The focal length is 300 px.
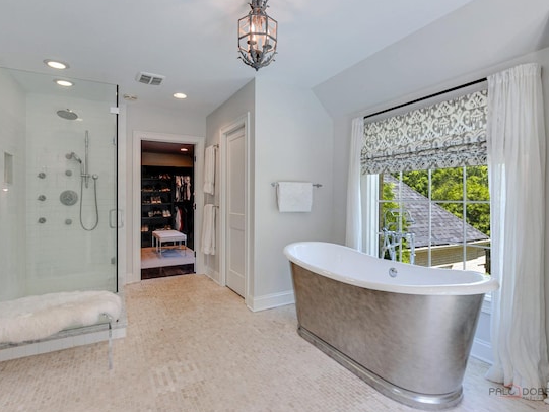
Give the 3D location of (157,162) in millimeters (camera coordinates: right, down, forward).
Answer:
(-2721, -1003, 6858)

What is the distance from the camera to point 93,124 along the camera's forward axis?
2.90 m

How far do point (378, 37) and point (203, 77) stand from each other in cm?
171

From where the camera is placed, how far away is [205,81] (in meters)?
3.21

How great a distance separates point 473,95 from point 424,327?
170cm

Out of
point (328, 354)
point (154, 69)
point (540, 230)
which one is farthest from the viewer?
point (154, 69)

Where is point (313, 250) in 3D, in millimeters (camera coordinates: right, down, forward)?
(377, 439, 3026)

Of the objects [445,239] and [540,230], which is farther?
[445,239]

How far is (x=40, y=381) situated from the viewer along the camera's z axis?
6.19 ft

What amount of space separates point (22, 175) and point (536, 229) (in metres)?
3.98

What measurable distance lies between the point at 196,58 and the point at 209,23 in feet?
1.91

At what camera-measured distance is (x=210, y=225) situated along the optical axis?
4.06 meters

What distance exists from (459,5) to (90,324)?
3257 millimetres

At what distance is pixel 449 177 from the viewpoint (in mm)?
2625

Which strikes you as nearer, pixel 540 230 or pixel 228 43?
pixel 540 230

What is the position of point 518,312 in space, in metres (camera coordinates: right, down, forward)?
(1.50, 0.66, 1.94)

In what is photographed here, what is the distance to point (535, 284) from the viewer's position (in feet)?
6.22

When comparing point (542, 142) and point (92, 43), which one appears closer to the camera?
point (542, 142)

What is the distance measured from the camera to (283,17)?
2081 millimetres

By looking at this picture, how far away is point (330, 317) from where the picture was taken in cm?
223

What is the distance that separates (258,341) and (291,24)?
2456mm

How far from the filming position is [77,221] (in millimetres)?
2875

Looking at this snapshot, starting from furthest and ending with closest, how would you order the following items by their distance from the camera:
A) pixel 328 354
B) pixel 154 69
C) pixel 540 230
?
pixel 154 69 > pixel 328 354 > pixel 540 230
